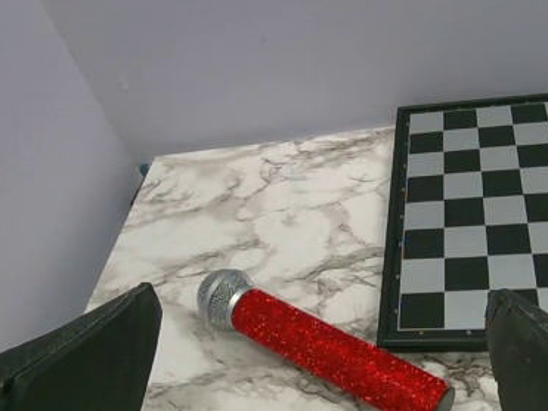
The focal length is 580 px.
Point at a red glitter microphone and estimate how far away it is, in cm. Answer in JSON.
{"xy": [368, 371], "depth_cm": 40.9}
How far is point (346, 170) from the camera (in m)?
0.629
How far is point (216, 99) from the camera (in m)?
0.669
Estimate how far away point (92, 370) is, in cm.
11.1
